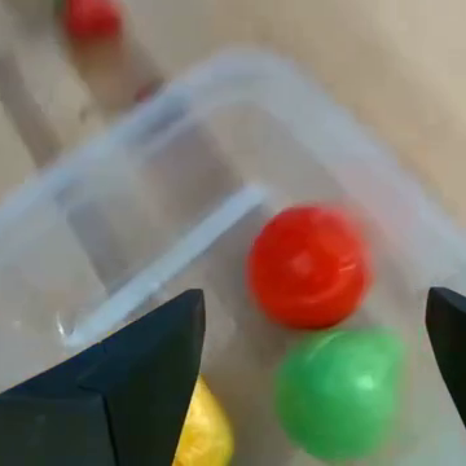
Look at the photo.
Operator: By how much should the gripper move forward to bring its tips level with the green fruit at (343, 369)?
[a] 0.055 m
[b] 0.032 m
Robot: b
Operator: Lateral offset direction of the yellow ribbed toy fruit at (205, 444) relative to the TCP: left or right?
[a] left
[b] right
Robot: a
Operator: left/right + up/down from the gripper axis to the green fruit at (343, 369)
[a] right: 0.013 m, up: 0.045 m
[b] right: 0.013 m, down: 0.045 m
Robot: b
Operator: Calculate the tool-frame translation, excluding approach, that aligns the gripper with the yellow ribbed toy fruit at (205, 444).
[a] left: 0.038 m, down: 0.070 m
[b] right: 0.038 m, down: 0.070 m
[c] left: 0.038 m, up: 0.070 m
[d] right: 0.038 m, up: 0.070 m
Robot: a
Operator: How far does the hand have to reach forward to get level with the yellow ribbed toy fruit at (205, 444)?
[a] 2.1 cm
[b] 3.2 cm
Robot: a
